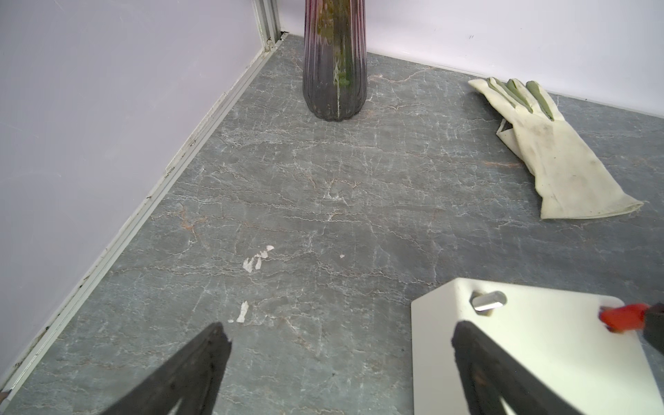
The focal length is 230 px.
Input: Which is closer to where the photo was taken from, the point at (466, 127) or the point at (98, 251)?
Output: The point at (98, 251).
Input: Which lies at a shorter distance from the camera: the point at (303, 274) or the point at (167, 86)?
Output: The point at (303, 274).
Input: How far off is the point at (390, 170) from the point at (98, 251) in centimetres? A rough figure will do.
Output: 38 cm.
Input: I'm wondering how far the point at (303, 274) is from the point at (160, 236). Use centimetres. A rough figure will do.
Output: 18 cm.
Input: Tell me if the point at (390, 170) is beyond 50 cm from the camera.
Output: No.
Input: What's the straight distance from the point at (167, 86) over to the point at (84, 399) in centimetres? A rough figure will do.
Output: 35 cm.
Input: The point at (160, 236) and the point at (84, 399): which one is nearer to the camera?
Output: The point at (84, 399).
